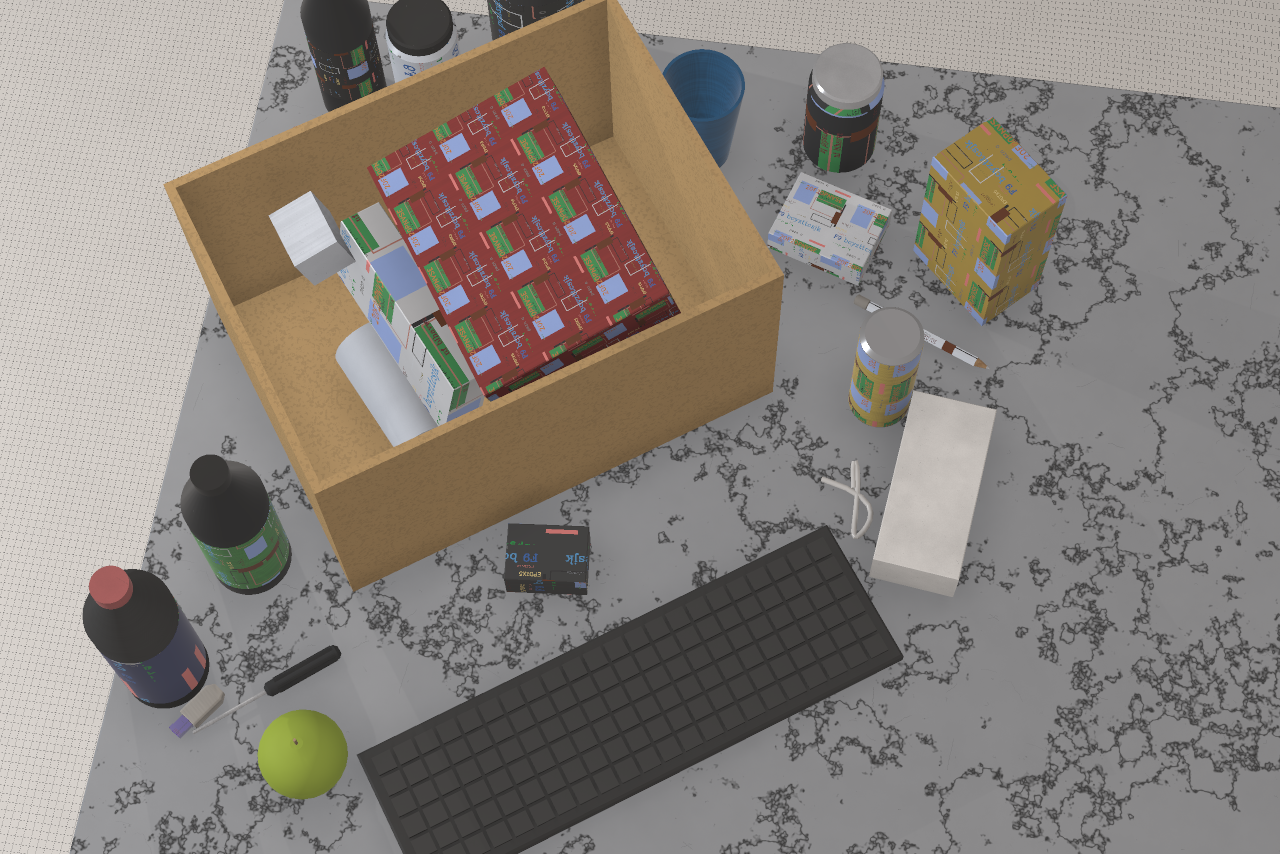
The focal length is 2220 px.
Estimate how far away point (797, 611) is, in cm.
183.0
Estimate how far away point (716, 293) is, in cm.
192.8
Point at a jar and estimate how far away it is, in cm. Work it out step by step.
Position in the image: (843, 107)
Edges: (806, 104), (880, 111)
Size in pixels = √((880 − 806)² + (111 − 104)²) = 74 px
Real size ≈ 6.5 cm
Depth = focal length × real size / size in pixels = 2220 × 6.5 / 74 = 195.0 cm
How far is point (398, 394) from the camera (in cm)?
185.6
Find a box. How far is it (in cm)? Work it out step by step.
Position in the image: (829, 228)
Edges: (782, 208), (876, 248)
Size in pixels = √((876 − 782)² + (248 − 208)²) = 102 px
Real size ≈ 9.1 cm
Depth = focal length × real size / size in pixels = 2220 × 9.1 / 102 = 198.1 cm
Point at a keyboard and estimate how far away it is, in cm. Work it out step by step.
Position in the image: (632, 705)
Edges: (390, 826), (866, 594)
Size in pixels = √((866 − 390)² + (826 − 594)²) = 530 px
Real size ≈ 43.2 cm
Depth = focal length × real size / size in pixels = 2220 × 43.2 / 530 = 181.0 cm
